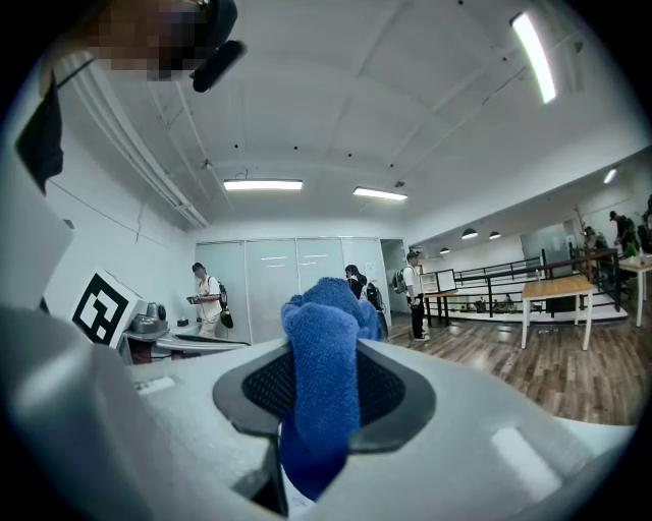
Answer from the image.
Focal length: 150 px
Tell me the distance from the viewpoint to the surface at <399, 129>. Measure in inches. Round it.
approximately 82 in

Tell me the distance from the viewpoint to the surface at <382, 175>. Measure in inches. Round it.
approximately 122 in

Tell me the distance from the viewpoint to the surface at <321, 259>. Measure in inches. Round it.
approximately 133 in

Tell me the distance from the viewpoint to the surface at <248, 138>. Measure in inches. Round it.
approximately 77 in

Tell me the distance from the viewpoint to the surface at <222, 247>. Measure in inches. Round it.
approximately 109 in

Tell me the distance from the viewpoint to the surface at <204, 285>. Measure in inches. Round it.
approximately 86 in

